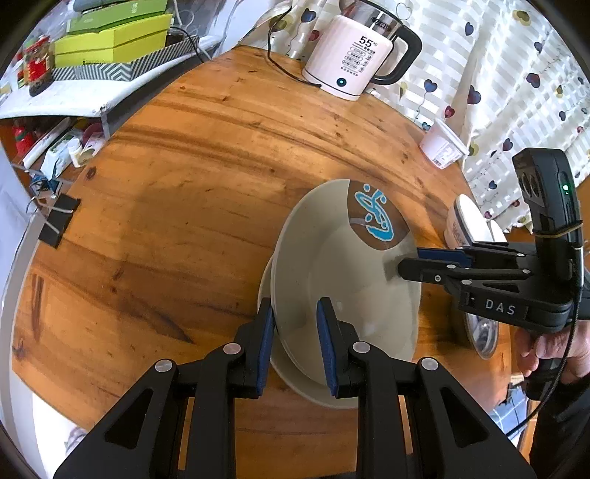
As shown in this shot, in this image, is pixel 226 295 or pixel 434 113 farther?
pixel 434 113

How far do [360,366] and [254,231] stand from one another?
14.1 cm

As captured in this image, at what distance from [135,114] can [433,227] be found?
17.72 inches

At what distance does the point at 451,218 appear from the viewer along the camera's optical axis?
0.884 ft

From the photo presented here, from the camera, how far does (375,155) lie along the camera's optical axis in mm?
326

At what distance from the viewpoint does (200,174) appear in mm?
191

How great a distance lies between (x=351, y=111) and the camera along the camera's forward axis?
0.382 m

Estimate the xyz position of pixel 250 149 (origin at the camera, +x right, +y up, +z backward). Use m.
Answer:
(-0.047, 0.107, -0.227)

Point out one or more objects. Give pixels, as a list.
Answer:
- kettle [354, 52]

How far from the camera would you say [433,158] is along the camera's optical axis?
1.395 feet

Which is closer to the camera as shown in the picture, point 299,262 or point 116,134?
point 299,262

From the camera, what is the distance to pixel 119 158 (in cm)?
16.4

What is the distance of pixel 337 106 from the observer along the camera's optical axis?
0.366 meters

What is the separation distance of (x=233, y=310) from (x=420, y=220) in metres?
0.284

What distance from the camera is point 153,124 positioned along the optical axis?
195mm

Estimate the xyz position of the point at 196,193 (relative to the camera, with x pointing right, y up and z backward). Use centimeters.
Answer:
(-8.4, 4.6, -18.1)

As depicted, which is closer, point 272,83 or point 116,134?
point 116,134

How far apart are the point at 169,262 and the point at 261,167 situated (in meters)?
0.131
